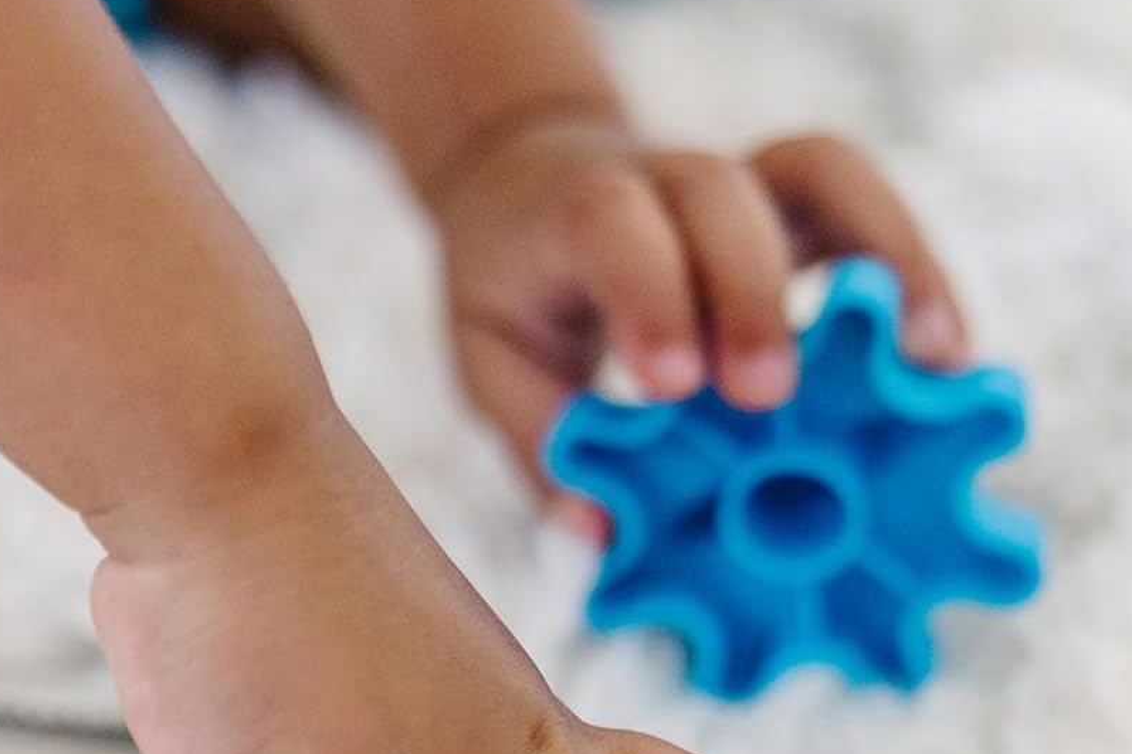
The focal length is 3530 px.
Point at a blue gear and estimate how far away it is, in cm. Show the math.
Location: (805, 508)
Endpoints: (609, 550), (1022, 440)
Size in the image = √((1022 - 609)² + (550 - 440)²) = 427 px
Actual size ≈ 7.1 cm
Depth = focal length × actual size / size in the image = 3530 × 7.1 / 427 = 58.7 cm
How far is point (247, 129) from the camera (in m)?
0.79
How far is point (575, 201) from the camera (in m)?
0.63
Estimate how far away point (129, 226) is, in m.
0.42
